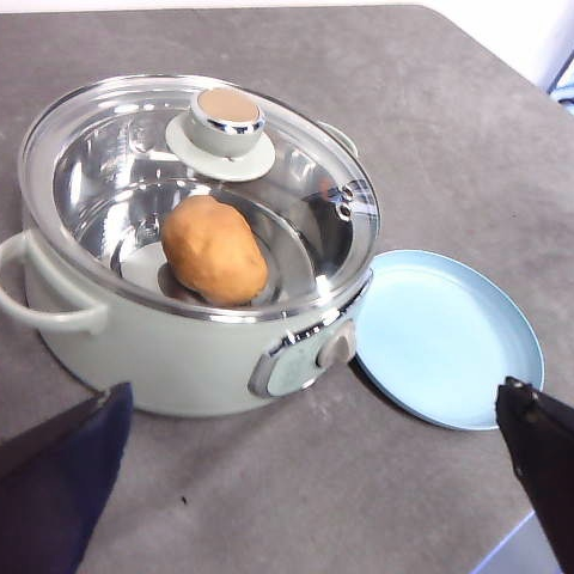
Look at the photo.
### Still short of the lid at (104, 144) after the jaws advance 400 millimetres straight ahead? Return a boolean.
false

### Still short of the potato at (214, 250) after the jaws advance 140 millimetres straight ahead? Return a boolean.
true

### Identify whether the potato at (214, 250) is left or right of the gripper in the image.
left

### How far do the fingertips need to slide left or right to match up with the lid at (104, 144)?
left: 15.6 centimetres

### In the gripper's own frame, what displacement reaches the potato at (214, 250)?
left: 7.4 centimetres, down: 4.0 centimetres, forward: 26.0 centimetres

